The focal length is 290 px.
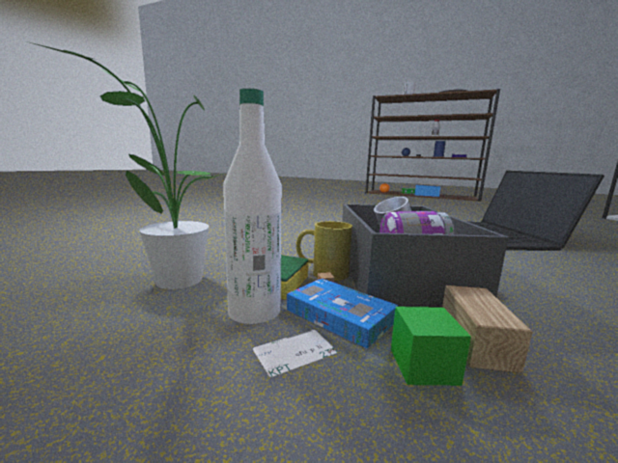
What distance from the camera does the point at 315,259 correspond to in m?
0.558

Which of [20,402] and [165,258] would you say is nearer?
[20,402]

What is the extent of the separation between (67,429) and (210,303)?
8.77 inches

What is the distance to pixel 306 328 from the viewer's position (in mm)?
388

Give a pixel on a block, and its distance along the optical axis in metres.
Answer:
[489,329], 0.309 metres

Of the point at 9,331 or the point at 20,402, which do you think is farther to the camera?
the point at 9,331

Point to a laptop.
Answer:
(539, 207)

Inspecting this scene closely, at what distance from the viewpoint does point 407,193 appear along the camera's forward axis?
2.130m

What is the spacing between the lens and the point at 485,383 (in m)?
0.300

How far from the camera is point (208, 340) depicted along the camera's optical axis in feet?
1.165

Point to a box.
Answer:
(343, 311)

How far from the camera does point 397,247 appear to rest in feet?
1.382

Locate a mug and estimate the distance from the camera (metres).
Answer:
[329, 248], 0.531 metres

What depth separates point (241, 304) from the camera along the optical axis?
0.389m

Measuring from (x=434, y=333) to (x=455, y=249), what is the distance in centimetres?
18.2

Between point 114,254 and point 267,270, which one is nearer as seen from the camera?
point 267,270

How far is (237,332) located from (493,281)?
382 mm

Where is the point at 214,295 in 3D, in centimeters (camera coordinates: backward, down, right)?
(-47.3, 10.5, -15.4)

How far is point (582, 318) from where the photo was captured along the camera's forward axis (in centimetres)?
43.7

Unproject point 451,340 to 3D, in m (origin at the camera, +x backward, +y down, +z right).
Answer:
(-0.283, 0.107, 0.139)

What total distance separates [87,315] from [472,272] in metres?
0.556
